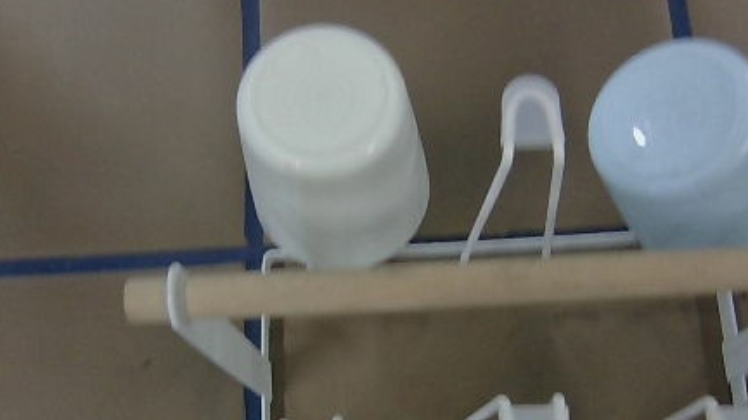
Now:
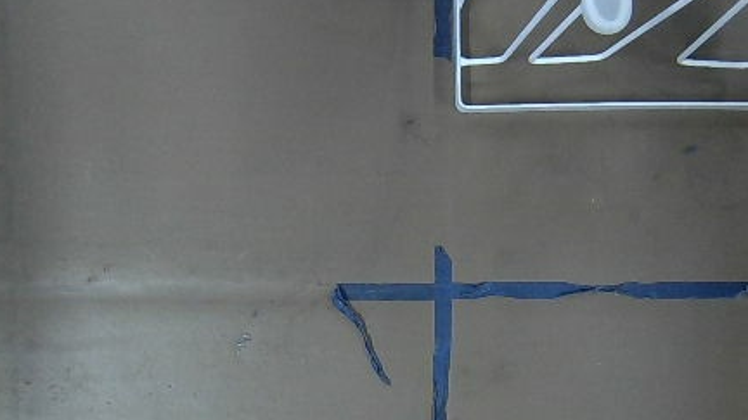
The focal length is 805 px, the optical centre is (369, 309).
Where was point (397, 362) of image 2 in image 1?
out of view
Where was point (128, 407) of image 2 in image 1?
out of view
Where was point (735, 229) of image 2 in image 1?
out of view
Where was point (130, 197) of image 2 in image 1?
out of view
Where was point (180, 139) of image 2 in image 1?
out of view
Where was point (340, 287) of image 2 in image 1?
out of view
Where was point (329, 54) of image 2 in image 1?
out of view
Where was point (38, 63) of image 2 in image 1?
out of view
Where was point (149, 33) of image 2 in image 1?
out of view
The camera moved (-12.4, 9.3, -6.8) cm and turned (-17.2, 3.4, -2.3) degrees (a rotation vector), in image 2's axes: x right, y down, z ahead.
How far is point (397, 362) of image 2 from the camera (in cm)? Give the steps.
Match in image 1: out of view, so can't triangulate
Estimated depth ≈ 48.0 cm
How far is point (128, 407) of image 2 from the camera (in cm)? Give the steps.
Match in image 1: out of view, so can't triangulate
Estimated depth ≈ 48.1 cm
